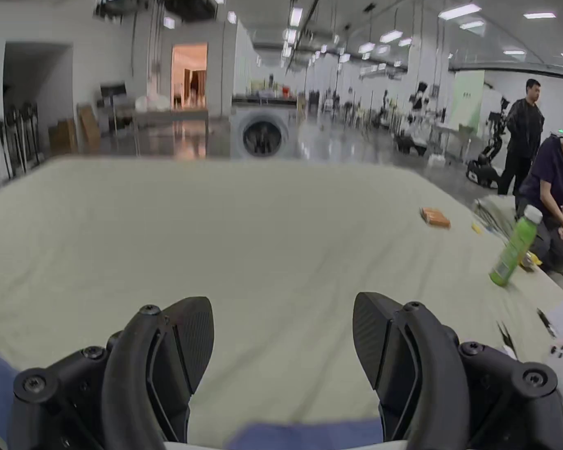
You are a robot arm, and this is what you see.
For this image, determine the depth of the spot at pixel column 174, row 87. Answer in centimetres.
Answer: 571.2
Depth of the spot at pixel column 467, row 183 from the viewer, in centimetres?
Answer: 288.9
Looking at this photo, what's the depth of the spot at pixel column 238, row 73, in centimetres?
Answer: 592.1
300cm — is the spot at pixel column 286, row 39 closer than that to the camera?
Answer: No.
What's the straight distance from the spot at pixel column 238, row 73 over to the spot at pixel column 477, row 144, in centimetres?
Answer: 664.1
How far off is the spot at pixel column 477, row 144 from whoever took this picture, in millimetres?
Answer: 3447
